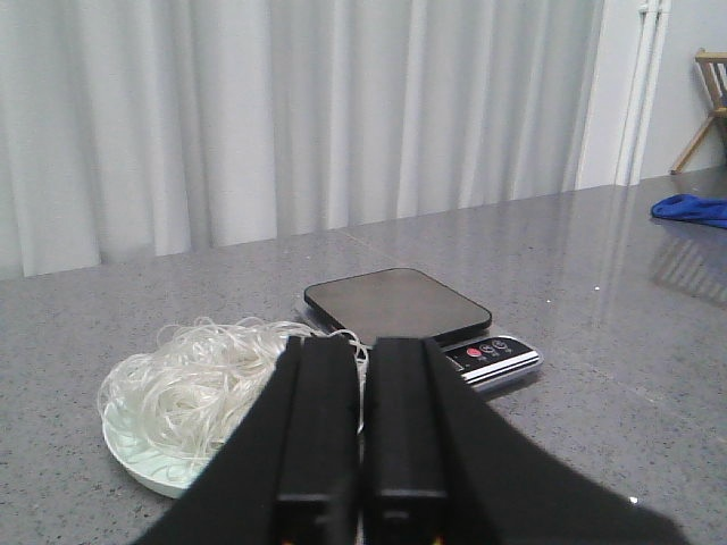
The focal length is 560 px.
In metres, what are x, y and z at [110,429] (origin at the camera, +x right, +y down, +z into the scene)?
(-0.166, 0.120, 0.368)

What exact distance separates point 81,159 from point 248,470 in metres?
0.680

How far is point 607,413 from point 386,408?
15.43 inches

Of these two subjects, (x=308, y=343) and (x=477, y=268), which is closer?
(x=308, y=343)

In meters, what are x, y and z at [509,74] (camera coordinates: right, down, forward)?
(0.252, -0.301, 0.974)

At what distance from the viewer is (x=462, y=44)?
0.899 metres

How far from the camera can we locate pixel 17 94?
0.592 m

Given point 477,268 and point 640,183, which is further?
point 640,183

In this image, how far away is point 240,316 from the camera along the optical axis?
1.878 ft

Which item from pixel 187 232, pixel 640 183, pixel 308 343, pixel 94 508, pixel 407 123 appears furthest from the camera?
pixel 640 183

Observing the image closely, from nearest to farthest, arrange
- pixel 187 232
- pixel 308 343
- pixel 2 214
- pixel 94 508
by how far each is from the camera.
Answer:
pixel 308 343
pixel 94 508
pixel 2 214
pixel 187 232

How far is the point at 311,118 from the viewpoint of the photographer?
0.812 metres

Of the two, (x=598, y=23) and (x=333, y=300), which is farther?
(x=598, y=23)

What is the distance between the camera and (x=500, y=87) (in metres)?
0.970

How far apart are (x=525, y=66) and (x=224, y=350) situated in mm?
808

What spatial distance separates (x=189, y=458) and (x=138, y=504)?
3.7 cm

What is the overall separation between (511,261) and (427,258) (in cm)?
11.0

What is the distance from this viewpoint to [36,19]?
0.593 meters

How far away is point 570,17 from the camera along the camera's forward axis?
101.1cm

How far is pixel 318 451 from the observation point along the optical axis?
79 millimetres

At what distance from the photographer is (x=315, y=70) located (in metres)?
0.790

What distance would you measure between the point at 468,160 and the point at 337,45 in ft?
1.050

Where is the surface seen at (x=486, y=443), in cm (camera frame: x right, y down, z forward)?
(1.7, 2.7, 7.6)
